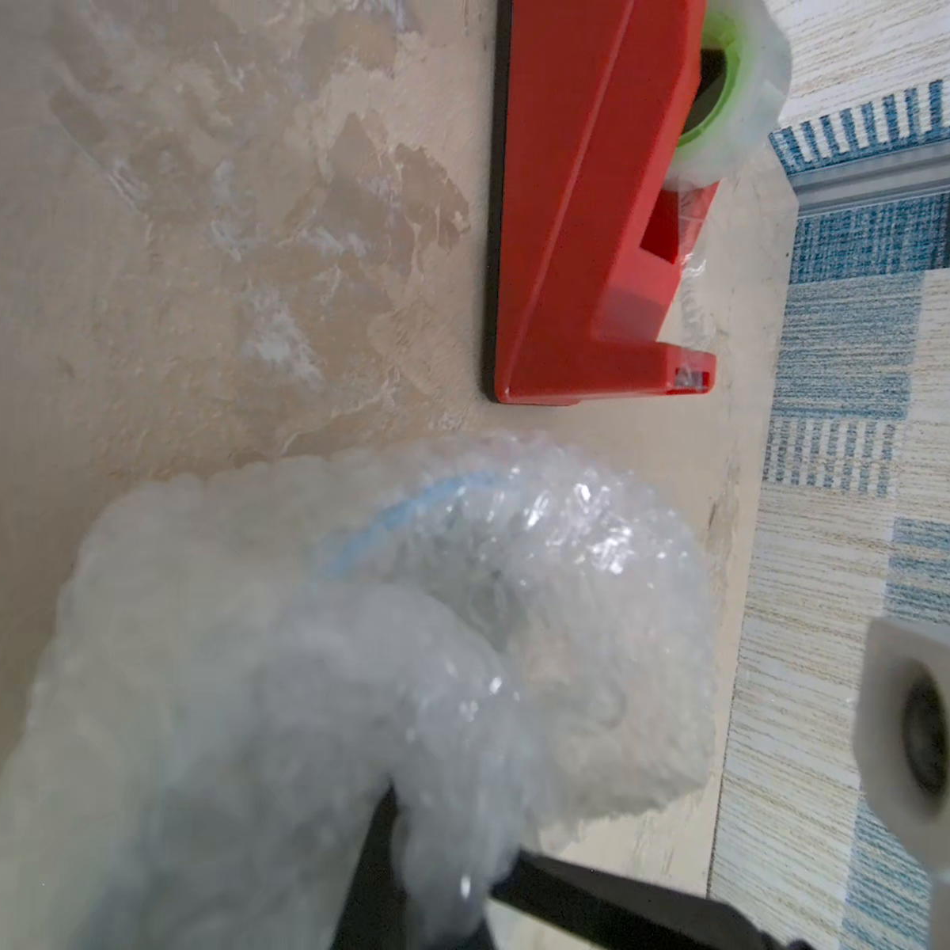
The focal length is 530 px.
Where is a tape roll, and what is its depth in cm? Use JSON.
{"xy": [747, 54], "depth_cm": 15.0}
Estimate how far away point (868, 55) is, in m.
0.416
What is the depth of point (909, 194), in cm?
52.3
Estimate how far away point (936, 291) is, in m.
0.507
